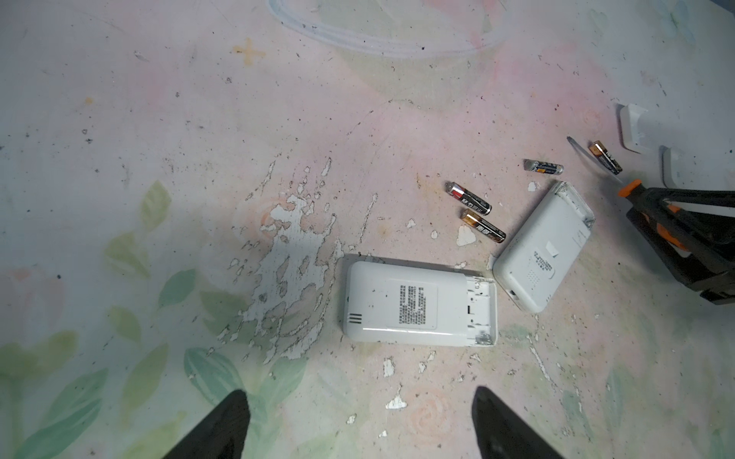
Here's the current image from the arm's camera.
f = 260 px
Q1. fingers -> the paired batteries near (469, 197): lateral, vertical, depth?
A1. 103mm right, 24mm up, 163mm forward

